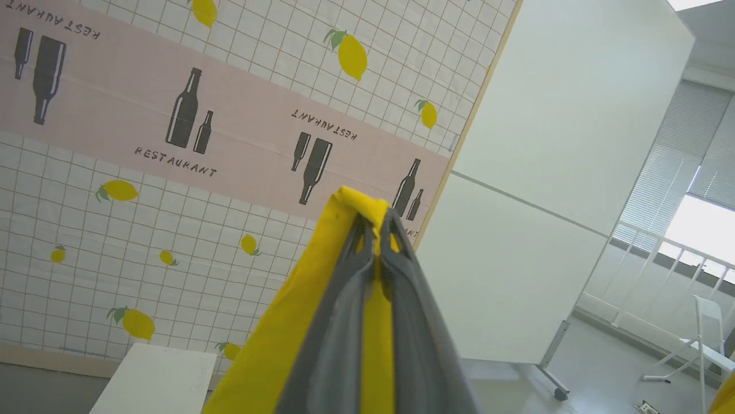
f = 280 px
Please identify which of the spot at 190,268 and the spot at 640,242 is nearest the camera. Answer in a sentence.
The spot at 190,268 is the nearer one.
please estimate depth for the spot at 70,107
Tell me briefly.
57.3 centimetres.
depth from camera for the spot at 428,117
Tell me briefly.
80.3 centimetres or so.
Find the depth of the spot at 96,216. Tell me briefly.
64.1 centimetres, roughly.
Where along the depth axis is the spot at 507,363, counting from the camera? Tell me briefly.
159.9 centimetres or so.
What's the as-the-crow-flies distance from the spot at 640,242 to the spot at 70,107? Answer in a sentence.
The distance is about 414.3 centimetres.
